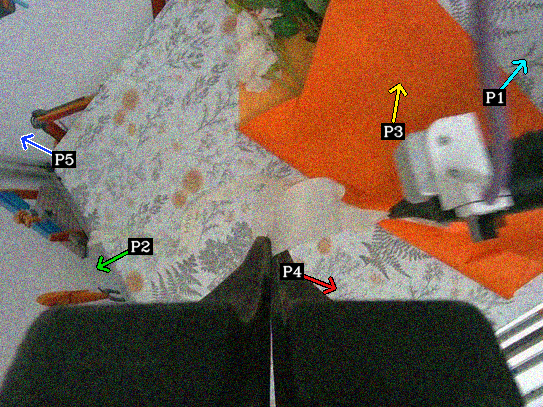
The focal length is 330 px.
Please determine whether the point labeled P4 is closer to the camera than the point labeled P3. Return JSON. {"estimate": false}
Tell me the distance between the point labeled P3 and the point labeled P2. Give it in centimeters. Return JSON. {"estimate_cm": 63.1}
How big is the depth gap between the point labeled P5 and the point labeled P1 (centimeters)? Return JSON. {"estimate_cm": 24.5}
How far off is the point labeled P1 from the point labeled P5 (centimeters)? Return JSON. {"estimate_cm": 81.6}
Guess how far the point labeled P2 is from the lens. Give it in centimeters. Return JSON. {"estimate_cm": 66.9}
